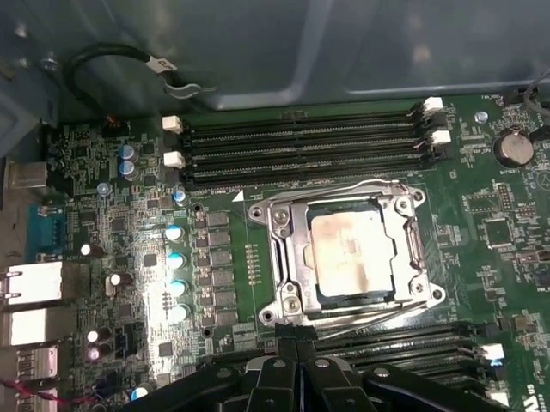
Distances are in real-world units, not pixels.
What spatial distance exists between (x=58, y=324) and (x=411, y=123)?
0.219m

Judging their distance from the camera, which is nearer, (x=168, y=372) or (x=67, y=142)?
(x=168, y=372)

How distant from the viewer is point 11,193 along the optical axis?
0.529 ft

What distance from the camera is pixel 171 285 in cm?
17.4

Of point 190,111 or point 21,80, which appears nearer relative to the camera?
point 21,80

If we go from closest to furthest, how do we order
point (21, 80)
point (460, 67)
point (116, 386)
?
point (21, 80)
point (116, 386)
point (460, 67)

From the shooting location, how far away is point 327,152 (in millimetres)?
200

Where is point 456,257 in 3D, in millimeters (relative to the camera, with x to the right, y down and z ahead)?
(106, 27, 196)

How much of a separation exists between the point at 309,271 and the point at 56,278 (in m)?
0.120

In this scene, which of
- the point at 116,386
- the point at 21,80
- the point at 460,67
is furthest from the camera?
the point at 460,67

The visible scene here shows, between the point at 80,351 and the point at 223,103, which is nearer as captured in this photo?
the point at 80,351

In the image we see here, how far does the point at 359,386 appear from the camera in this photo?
0.340 feet

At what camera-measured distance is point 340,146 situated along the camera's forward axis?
8.03 inches

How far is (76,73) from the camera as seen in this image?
0.152 meters

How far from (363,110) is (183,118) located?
11.0 cm

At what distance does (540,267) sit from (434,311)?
7.1 cm

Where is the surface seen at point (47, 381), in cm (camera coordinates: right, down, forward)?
(-10.5, 7.9, 15.5)

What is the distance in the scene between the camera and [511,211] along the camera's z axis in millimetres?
204

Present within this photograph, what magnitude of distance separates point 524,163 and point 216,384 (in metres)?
0.215

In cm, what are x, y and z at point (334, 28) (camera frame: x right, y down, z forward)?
(2.7, -8.1, 15.0)

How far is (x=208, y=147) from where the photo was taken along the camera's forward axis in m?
0.195

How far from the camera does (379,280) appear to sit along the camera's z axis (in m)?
0.182

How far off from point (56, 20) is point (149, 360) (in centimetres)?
15.7
